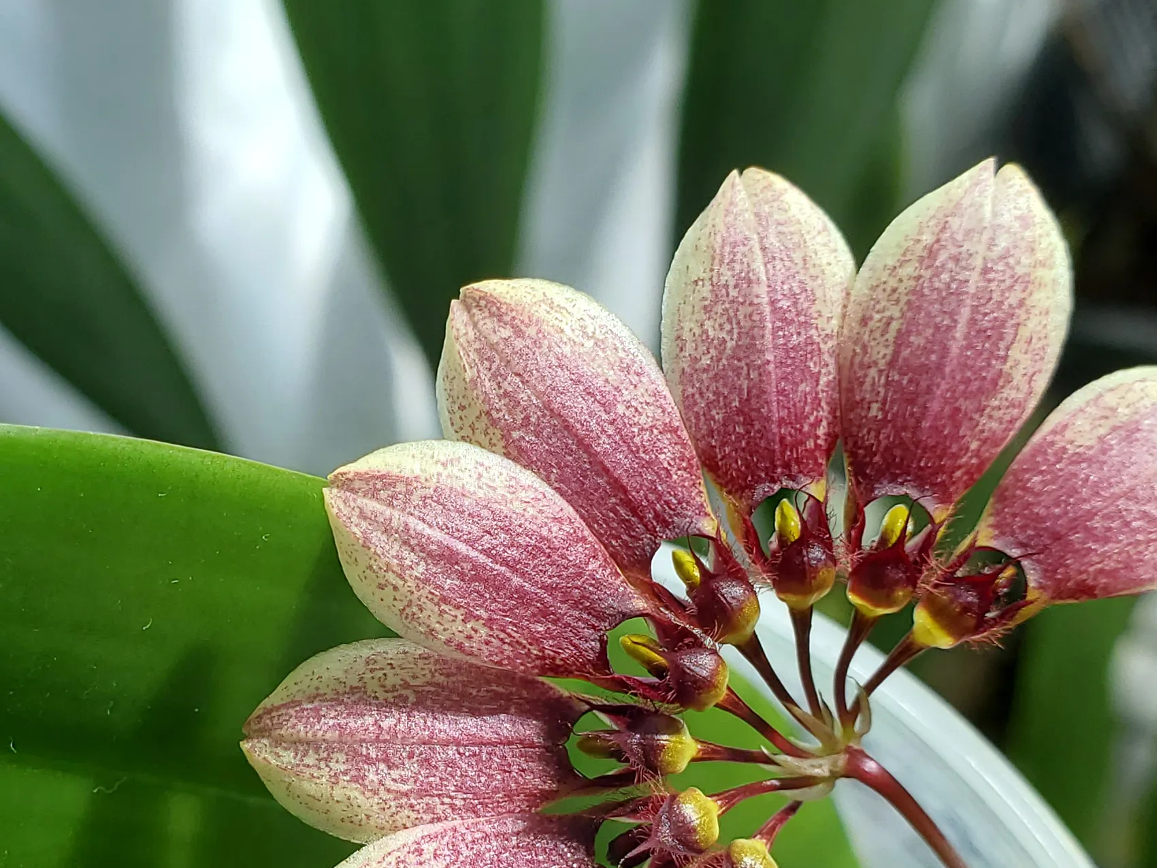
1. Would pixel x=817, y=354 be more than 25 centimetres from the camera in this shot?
no
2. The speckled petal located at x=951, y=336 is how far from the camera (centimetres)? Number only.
11
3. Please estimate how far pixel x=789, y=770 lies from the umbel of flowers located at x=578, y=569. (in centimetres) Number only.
2
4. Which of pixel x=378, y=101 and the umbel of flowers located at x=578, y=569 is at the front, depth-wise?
umbel of flowers located at x=578, y=569
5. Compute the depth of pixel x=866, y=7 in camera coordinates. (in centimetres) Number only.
17
